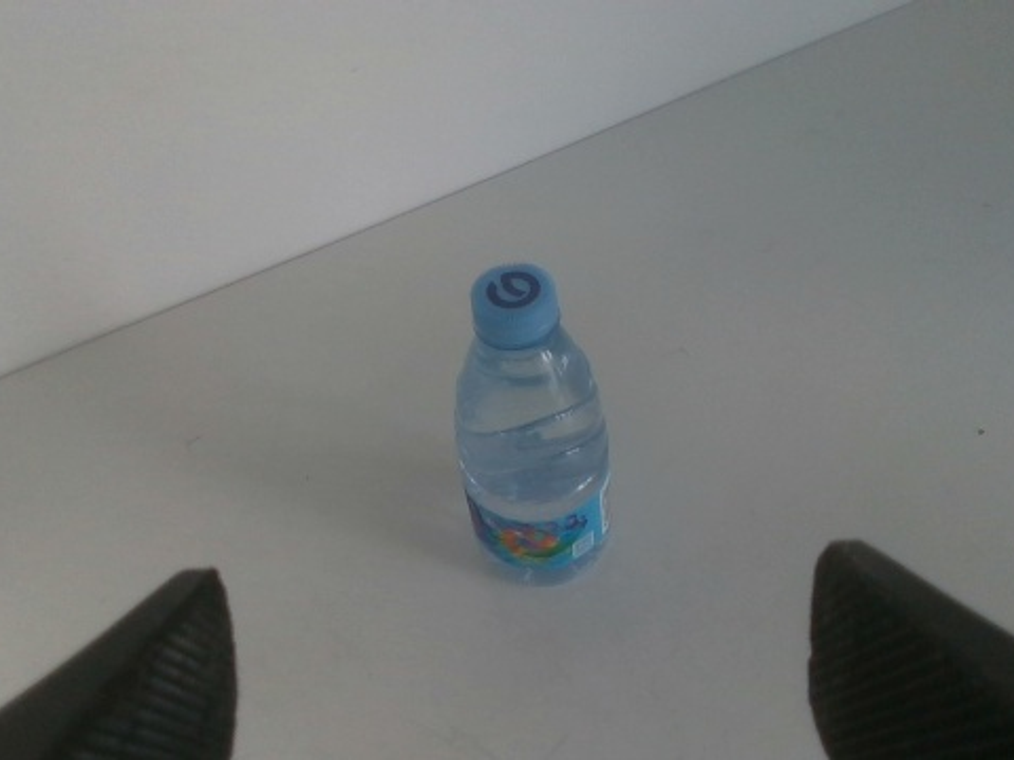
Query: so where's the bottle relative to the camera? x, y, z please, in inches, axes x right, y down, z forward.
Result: (0.5, 0.9, 14.5)
